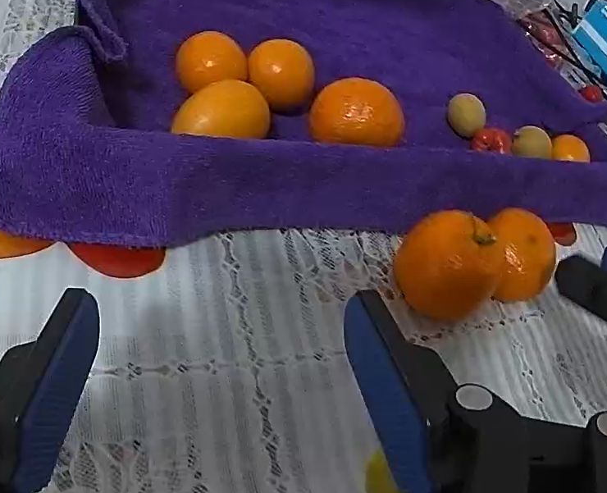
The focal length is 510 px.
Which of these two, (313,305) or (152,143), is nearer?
(152,143)

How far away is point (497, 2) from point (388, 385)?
15.21 inches

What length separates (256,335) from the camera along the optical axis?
17.1 cm

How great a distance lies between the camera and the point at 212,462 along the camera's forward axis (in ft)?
0.459

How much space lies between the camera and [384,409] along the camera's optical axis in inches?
3.66

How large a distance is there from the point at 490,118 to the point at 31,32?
0.282 meters

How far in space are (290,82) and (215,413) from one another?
0.478 ft

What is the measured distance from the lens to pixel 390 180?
198 mm

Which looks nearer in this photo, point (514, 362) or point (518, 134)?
point (514, 362)

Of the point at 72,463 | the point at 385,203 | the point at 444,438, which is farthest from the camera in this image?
the point at 385,203

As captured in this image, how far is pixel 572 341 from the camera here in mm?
226

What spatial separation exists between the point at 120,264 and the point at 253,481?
0.085m

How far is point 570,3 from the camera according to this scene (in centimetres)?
64.0

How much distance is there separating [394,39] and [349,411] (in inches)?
10.39

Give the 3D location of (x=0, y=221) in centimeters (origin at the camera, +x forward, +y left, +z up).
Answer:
(14.8, 10.1, 0.6)

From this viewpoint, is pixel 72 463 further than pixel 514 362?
No

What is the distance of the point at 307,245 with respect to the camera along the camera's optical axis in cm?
20.2

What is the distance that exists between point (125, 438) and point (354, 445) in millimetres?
73

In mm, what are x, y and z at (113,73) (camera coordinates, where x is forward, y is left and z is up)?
(190, 78, 71)

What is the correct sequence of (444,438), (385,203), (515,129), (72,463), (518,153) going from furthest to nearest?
(515,129)
(518,153)
(385,203)
(72,463)
(444,438)

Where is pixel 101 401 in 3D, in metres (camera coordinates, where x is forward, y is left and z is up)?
(0.137, 0.058, -0.048)

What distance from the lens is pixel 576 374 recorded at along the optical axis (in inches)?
8.44

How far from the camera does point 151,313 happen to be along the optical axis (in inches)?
6.34
